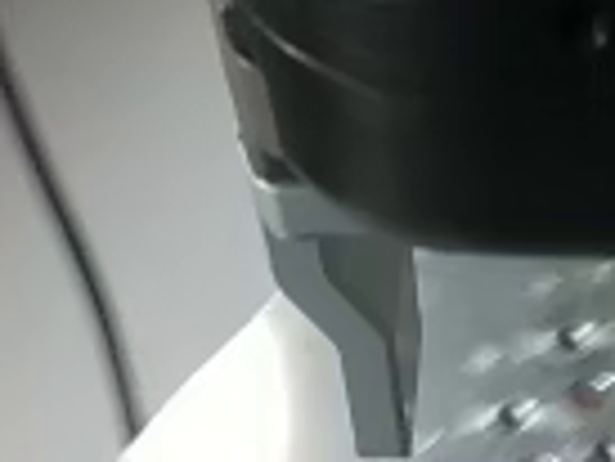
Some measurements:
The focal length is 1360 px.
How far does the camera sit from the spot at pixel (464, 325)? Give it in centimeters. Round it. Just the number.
25
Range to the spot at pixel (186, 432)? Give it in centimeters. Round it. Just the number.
26
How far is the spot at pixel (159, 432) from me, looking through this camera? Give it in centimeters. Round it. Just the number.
26
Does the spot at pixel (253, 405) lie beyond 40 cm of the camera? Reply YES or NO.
NO.
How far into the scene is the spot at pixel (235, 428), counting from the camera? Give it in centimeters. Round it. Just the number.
25
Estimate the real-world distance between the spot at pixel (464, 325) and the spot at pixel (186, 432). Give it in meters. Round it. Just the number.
0.05
